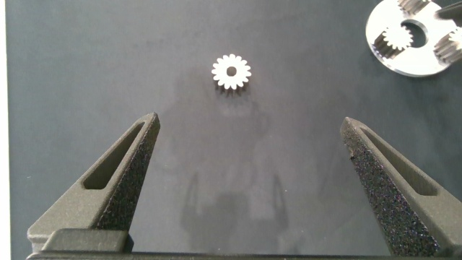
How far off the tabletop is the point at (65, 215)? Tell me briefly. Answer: Relative to the tabletop, the height of the point at (65, 215) is 24.2 cm.
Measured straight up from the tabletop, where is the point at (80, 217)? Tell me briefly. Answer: Relative to the tabletop, the height of the point at (80, 217) is 24.3 cm.
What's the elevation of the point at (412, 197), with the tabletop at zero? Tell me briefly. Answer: Relative to the tabletop, the height of the point at (412, 197) is 23.8 cm.
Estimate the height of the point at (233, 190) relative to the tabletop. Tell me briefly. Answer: Relative to the tabletop, the height of the point at (233, 190) is 0.0 cm.
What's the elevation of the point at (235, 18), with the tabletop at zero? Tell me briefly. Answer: Relative to the tabletop, the height of the point at (235, 18) is 0.0 cm.
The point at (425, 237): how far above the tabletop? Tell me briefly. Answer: Measured up from the tabletop, the point at (425, 237) is at 24.1 cm.
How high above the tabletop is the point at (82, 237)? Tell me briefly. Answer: Relative to the tabletop, the height of the point at (82, 237) is 24.8 cm.
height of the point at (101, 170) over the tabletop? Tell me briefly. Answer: The point at (101, 170) is 22.6 cm above the tabletop.
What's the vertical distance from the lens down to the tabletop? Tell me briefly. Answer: The lens's height over the tabletop is 31.4 cm.
